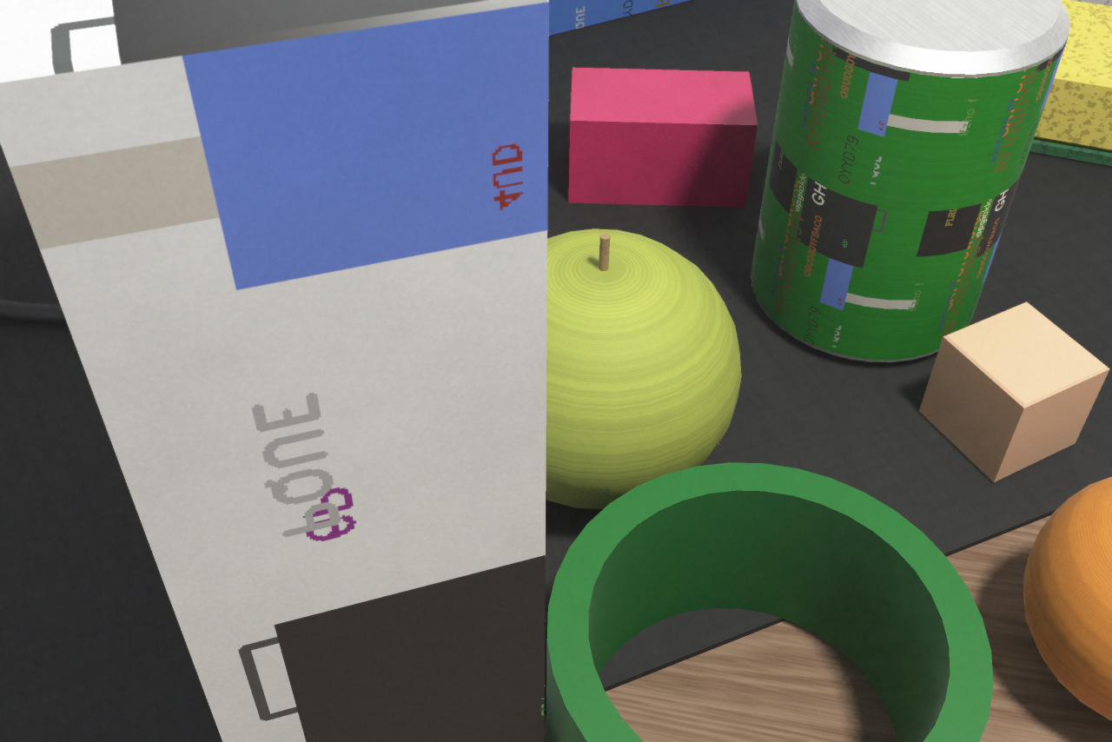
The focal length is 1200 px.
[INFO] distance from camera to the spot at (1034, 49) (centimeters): 31
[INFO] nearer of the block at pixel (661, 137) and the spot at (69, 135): spot at (69, 135)
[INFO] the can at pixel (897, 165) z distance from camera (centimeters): 33
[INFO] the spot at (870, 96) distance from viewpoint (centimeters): 32
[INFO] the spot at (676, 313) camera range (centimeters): 30
